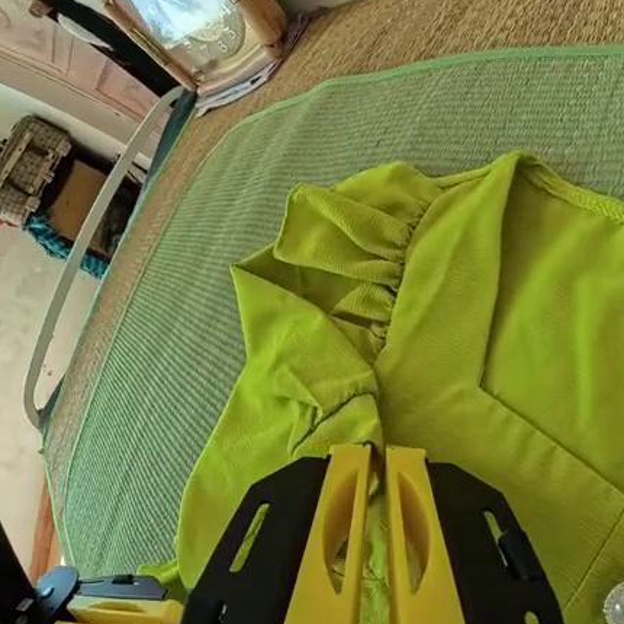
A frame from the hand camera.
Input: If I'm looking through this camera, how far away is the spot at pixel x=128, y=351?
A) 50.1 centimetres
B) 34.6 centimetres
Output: A
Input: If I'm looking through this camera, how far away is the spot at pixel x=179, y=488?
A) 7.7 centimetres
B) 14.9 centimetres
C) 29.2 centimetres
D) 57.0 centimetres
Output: C
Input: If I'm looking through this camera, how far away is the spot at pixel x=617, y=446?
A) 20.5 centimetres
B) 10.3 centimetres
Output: B
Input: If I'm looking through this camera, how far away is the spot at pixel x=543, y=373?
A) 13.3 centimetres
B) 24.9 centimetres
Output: A
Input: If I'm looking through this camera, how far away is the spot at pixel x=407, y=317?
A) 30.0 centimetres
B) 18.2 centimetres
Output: B
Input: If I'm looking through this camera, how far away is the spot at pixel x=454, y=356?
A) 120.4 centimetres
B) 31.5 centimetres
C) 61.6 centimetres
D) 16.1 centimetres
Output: D
